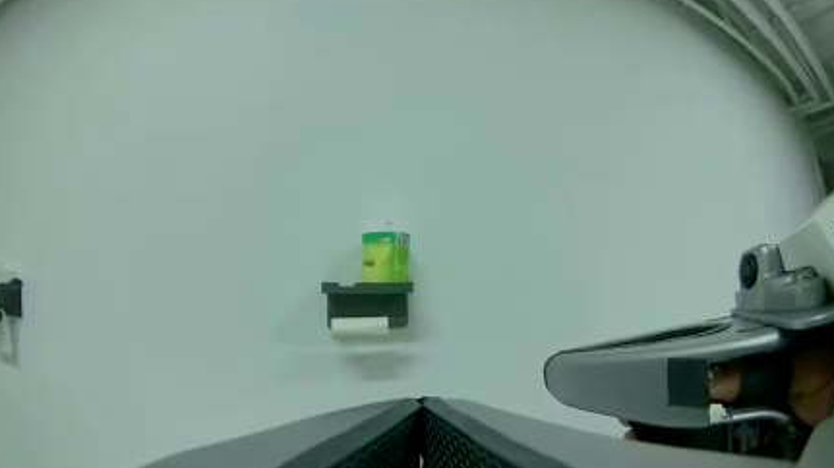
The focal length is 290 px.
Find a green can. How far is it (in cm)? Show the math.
Pixel: (384, 256)
Opposite edges: (385, 231), (385, 281)
Apparent size = 281 - 231 = 50 px
True size ~ 9.2 cm
Distance from the camera = focal length * true size / apparent size = 290 * 9.2 / 50 = 53.4 cm
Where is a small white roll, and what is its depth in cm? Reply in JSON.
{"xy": [358, 325], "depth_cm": 50.5}
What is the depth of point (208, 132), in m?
0.564
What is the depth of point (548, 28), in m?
0.777
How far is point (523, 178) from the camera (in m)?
0.695
